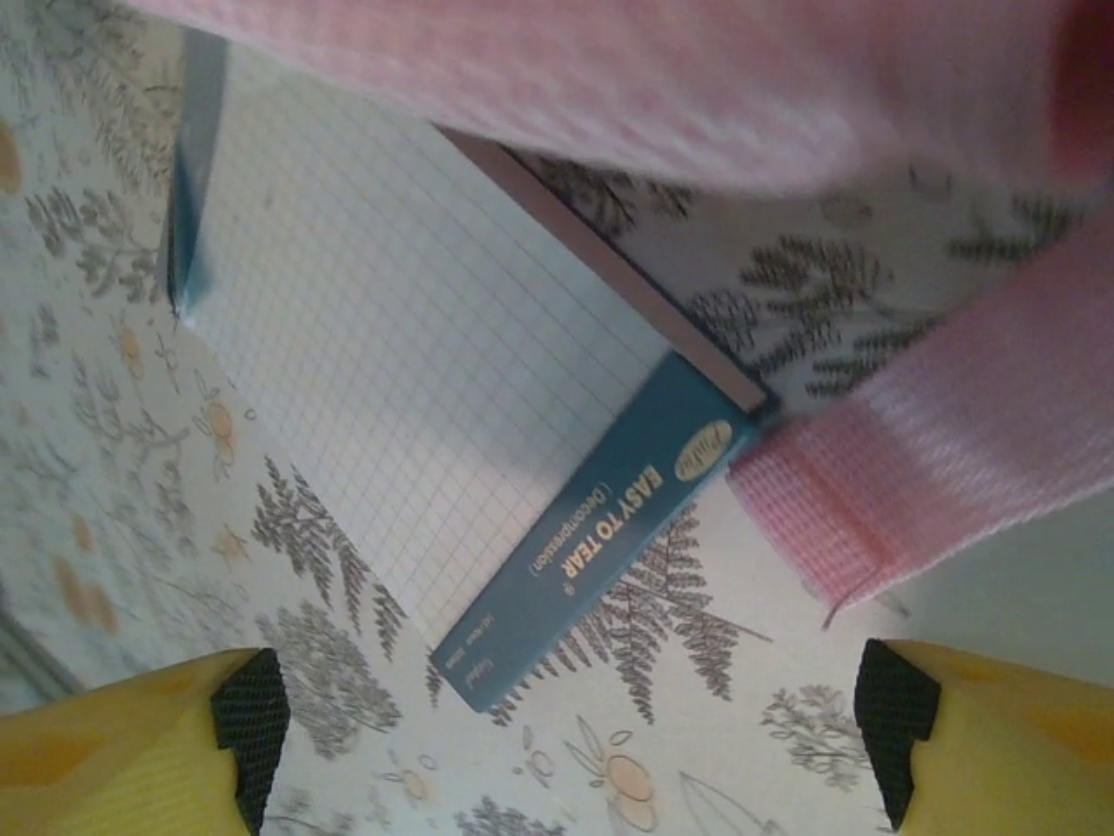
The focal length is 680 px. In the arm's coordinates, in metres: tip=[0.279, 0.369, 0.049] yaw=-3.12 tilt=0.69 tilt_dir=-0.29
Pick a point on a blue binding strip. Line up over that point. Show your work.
Blue binding strip: pixel (601, 549)
Where the gripper would land: (688, 580)
Gap right in the picture ≈ -0.009 m
Gap up in the picture ≈ 0.009 m
Picture right, in the arm's axes = (cos(yaw), sin(yaw)) = (cos(-3.12), sin(-3.12)) = (-1.000, -0.022)
Picture up, in the arm's axes = (-sin(yaw), cos(yaw)) = (0.022, -1.000)
Move = gap right × picture right + gap up × picture up = -0.009 × (-1.000, -0.022) + 0.009 × (0.022, -1.000) = (0.009, -0.009) m
Target = tip + move = (0.279, 0.369) + (0.009, -0.009) = (0.288, 0.360) m
Distance to move = √(0.009² + (-0.009)²) = 0.013 m
Already lined up (within 0.02 m)? 0.013 < 0.02, so yes
